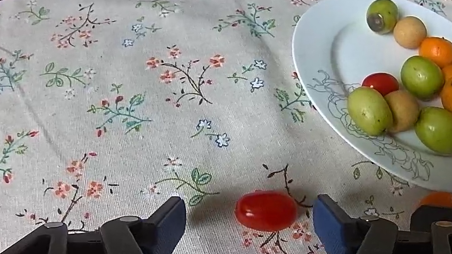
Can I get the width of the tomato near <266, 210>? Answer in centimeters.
2.1cm
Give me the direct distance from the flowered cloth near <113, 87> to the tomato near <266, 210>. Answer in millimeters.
133mm
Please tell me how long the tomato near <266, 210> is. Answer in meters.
0.034m
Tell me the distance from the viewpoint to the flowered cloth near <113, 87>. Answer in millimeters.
219mm
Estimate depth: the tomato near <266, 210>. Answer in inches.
6.4in
